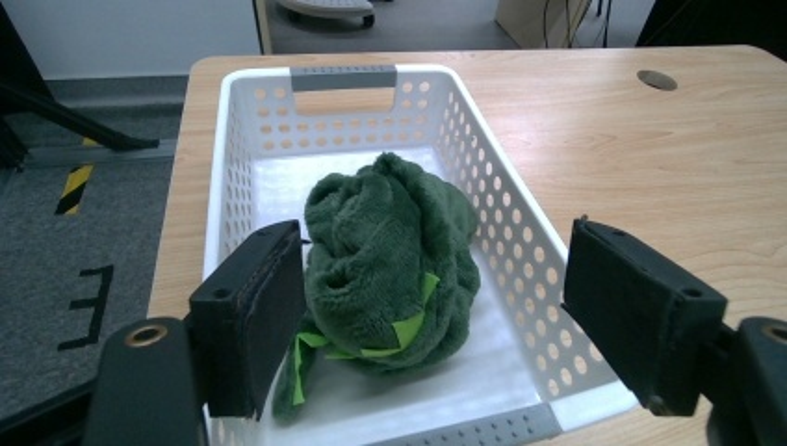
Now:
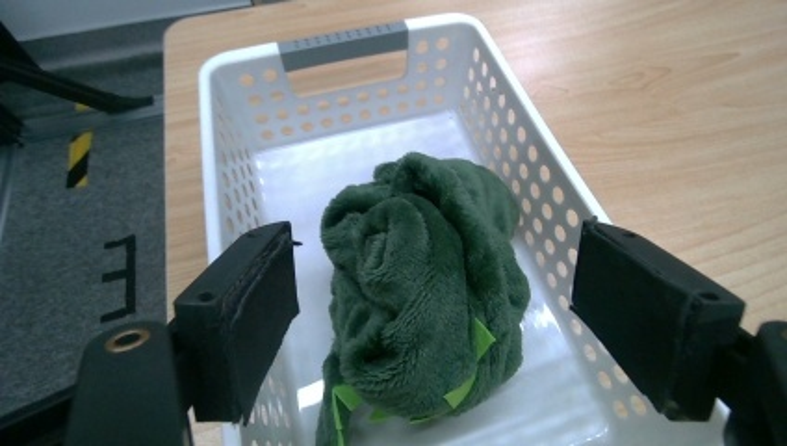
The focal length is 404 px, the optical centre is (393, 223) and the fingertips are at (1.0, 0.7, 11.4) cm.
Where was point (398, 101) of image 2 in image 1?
[384, 131]
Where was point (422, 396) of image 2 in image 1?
[373, 318]
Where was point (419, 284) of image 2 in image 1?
[380, 226]
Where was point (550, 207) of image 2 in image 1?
[509, 227]
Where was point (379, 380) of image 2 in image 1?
[339, 293]
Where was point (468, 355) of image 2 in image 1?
[416, 293]
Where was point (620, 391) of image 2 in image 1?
[553, 370]
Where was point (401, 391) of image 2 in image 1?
[356, 305]
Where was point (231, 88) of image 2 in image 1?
[246, 98]
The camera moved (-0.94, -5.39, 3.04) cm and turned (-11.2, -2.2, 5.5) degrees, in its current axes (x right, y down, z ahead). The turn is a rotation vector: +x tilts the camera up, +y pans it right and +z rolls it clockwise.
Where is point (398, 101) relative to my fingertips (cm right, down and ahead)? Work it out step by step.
Same point in image 1: (384, 131)
Lens distortion: small
Corrected for the turn = (384, 131) rotated by (11.2, 2.2, -5.5) degrees = (386, 44)
Parallax in y = 44 − 101 = -57 px
Pixels from centre = 44 − 223 = -179 px
Depth = (focal length × move down − pixels from centre × move ahead) ÷ parallax = (404 × (-5.39) − (-179) × 3.04) ÷ (-57) = (-2177.56 − (-544.16)) ÷ (-57) = -1633.4 ÷ (-57) = 28.7 cm
Right of the camera = (x − centre x) × depth ÷ focal length = (398 − 393) × 28.7 ÷ 404 = 0.4 cm
Down from the camera = (y − centre y) × depth ÷ focal length = (101 − 223) × 28.7 ÷ 404 = -8.7 cm
From the fingertips = (right, down, depth) − fingertips = (0.4, -8.7, 28.7) − (1.0, 0.7, 11.4) = (-0.6, -9.4, 17.3) cm
Would the fingertips close on that exact spot? no
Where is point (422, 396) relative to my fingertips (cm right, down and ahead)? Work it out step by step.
Same point in image 1: (373, 318)
Lens distortion: small
Corrected for the turn = (373, 318) rotated by (11.2, 2.2, -5.5) degrees = (394, 238)
Parallax in y = 238 − 396 = -158 px
Pixels from centre = 238 − 223 = 15 px
Depth = (focal length × move down − pixels from centre × move ahead) ÷ parallax = (404 × (-5.39) − 15 × 3.04) ÷ (-158) = (-2177.56 − 45.6) ÷ (-158) = -2223.16 ÷ (-158) = 14.1 cm
Right of the camera = (x − centre x) × depth ÷ focal length = (422 − 393) × 14.1 ÷ 404 = 1.0 cm
Down from the camera = (y − centre y) × depth ÷ focal length = (396 − 223) × 14.1 ÷ 404 = 6.0 cm
From the fingertips = (right, down, depth) − fingertips = (1.0, 6.0, 14.1) − (1.0, 0.7, 11.4) = (0.0, 5.3, 2.7) cm
Would the fingertips close on that exact spot? no
